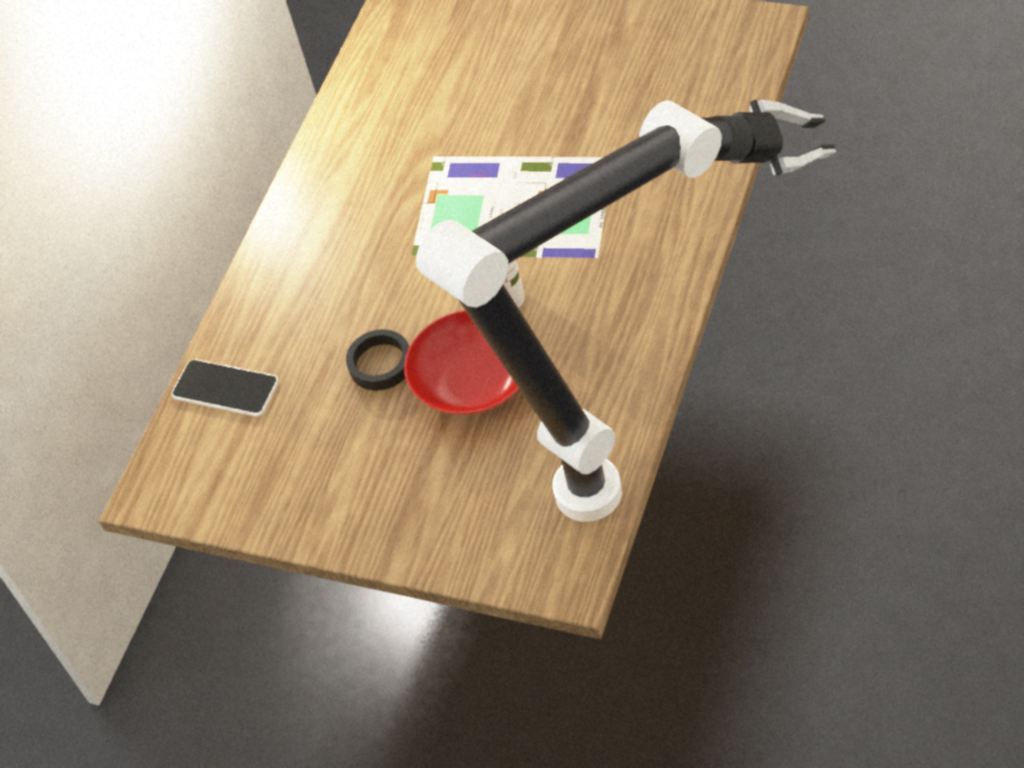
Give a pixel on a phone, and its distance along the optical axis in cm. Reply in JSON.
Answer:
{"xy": [225, 387], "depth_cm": 293.7}

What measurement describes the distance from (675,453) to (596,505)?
0.925 metres

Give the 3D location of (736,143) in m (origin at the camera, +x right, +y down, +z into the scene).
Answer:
(0.292, -0.312, 2.513)

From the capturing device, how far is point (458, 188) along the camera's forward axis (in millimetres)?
3119

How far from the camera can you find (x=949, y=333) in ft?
11.982

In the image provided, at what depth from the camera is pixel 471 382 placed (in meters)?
2.877

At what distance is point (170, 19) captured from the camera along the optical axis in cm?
327.7

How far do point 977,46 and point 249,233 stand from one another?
1.761 meters

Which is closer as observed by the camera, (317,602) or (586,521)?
(586,521)

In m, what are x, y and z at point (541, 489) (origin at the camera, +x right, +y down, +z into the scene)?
(0.042, 0.150, 2.750)

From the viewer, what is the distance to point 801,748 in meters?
3.199

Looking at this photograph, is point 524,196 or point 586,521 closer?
point 586,521

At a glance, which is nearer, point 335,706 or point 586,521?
point 586,521

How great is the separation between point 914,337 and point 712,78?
766mm

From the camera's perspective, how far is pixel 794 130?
401.8 centimetres

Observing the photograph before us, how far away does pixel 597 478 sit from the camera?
266.5 cm

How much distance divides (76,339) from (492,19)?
89.6 cm

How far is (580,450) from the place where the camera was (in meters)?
2.570
